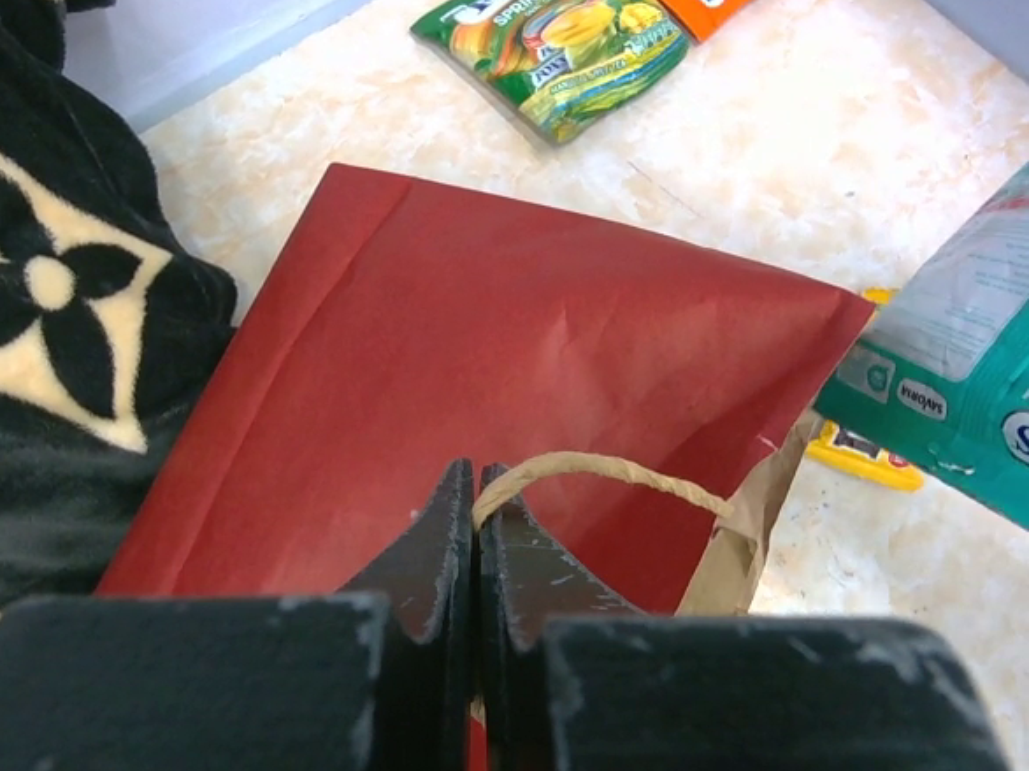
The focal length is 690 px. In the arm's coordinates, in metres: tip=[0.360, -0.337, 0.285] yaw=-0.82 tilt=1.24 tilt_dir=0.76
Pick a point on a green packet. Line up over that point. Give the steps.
Green packet: pixel (569, 44)
Going straight down, the gripper lands at: (501, 589)
Error right in the picture ≈ 0.050 m
Error up in the picture ≈ 0.346 m
Picture right, in the arm's axes = (cos(yaw), sin(yaw)) = (cos(-0.82), sin(-0.82)) = (0.682, -0.731)
Picture up, in the arm's axes = (-sin(yaw), cos(yaw)) = (0.731, 0.682)
Move = error right * picture right + error up * picture up = 0.050 * (0.682, -0.731) + 0.346 * (0.731, 0.682) = (0.287, 0.199) m
New position = tip + move = (0.360, -0.337) + (0.287, 0.199) = (0.647, -0.138) m
Distance to move = sqrt(0.287^2 + 0.199^2) = 0.349 m
Lined up before moving (within 0.02 m)? 0.349 >= 0.02, so no
